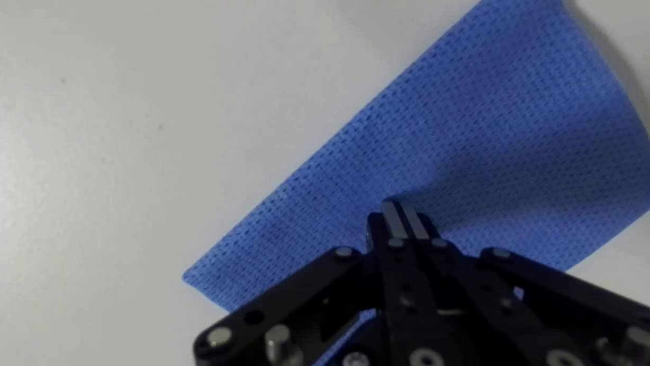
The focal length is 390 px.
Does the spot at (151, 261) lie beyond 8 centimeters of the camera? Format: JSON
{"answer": true}
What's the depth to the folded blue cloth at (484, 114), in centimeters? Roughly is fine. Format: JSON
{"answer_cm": 16}
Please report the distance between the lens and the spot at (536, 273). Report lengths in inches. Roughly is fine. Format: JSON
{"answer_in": 5}
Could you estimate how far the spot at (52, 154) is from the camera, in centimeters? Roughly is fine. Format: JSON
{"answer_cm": 16}
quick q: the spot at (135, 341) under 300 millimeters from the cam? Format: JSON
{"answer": true}
